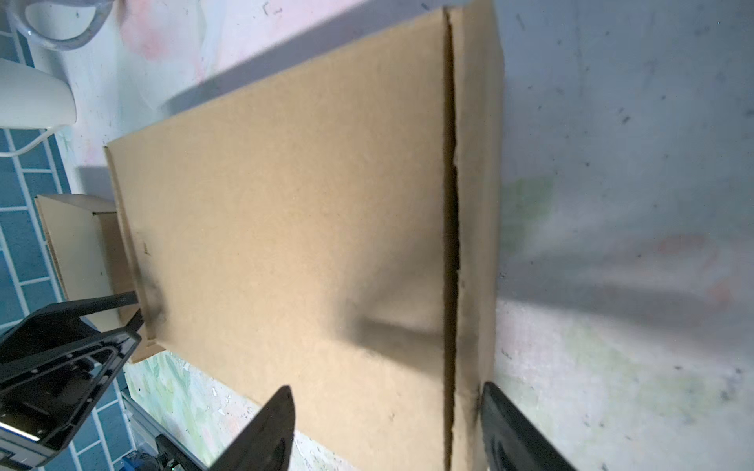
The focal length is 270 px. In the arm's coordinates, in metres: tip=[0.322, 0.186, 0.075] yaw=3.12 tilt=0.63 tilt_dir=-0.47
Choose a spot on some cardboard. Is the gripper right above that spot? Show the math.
Cardboard: pixel (307, 200)
Going straight down, the gripper lands at: (390, 387)
Offset right in the picture ~ -0.037 m
Offset up in the picture ~ 0.064 m
Picture right, in the arm's axes = (cos(yaw), sin(yaw)) = (cos(3.12), sin(3.12)) = (-1.000, 0.022)
Picture up, in the arm's axes = (-sin(yaw), cos(yaw)) = (-0.022, -1.000)
Move = offset right * picture right + offset up * picture up = -0.037 * (-1.000, 0.022) + 0.064 * (-0.022, -1.000) = (0.036, -0.065) m
Goal = tip + move = (0.322, 0.186) + (0.036, -0.065) = (0.358, 0.121) m
Distance to move = sqrt(0.036**2 + (-0.065)**2) = 0.074 m
Lined up (within 0.02 m)? 0.074 >= 0.02, so no
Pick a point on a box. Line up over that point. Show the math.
Box: pixel (79, 218)
Going straight down, the gripper lands at: (390, 387)
Offset right in the picture ~ -0.379 m
Offset up in the picture ~ 0.039 m
Picture right, in the arm's axes = (cos(yaw), sin(yaw)) = (cos(3.12), sin(3.12)) = (-1.000, 0.022)
Picture up, in the arm's axes = (-sin(yaw), cos(yaw)) = (-0.022, -1.000)
Move = offset right * picture right + offset up * picture up = -0.379 * (-1.000, 0.022) + 0.039 * (-0.022, -1.000) = (0.378, -0.047) m
Goal = tip + move = (0.322, 0.186) + (0.378, -0.047) = (0.700, 0.139) m
Distance to move = sqrt(0.378**2 + (-0.047)**2) = 0.381 m
Lined up before moving (within 0.02 m)? 0.381 >= 0.02, so no
